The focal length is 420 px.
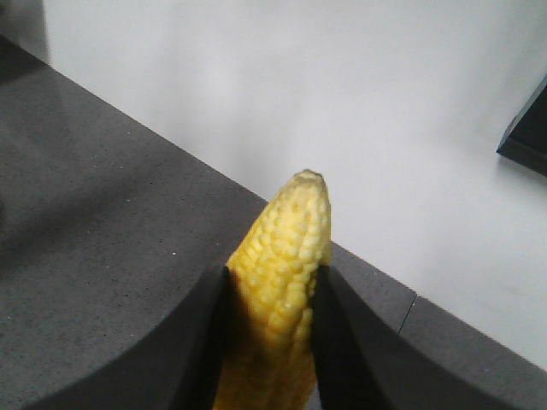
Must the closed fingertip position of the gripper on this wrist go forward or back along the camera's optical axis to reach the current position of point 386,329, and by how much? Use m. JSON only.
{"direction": "back", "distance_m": 0.034}

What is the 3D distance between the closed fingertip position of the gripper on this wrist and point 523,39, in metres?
0.41

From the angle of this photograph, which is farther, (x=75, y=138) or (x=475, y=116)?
(x=75, y=138)

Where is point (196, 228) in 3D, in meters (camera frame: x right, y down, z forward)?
(-0.121, 0.056, 0.667)

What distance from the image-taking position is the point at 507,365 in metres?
0.59

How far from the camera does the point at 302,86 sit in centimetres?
57.3

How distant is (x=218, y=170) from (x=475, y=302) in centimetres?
45.7

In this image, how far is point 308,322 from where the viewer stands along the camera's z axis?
0.371 ft

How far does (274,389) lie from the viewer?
11.7cm

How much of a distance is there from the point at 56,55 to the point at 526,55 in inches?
32.33

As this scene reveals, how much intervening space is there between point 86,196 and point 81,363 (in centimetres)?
26.9

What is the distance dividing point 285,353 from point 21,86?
0.91m

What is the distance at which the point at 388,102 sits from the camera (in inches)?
20.35

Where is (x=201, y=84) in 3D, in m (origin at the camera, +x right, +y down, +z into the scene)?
(-0.114, -0.173, 0.675)

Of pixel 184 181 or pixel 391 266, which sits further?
pixel 184 181

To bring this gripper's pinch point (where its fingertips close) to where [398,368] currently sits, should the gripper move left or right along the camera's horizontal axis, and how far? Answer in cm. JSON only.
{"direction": "right", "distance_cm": 2.1}

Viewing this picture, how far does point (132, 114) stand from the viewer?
2.682 ft

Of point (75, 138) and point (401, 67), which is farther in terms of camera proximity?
point (75, 138)

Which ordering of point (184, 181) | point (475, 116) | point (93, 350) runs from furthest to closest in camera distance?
point (184, 181)
point (93, 350)
point (475, 116)

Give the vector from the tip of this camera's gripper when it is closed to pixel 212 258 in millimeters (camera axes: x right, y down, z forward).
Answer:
(-91, 67, 512)

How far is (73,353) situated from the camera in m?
0.51

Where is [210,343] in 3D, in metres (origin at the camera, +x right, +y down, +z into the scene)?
(-0.013, 0.031, 0.087)

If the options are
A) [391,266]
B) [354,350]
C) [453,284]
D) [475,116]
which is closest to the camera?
[354,350]

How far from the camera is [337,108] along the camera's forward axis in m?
0.56

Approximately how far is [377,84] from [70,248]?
470 millimetres

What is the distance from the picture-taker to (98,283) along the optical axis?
1.889 ft

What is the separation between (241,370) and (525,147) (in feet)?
1.20
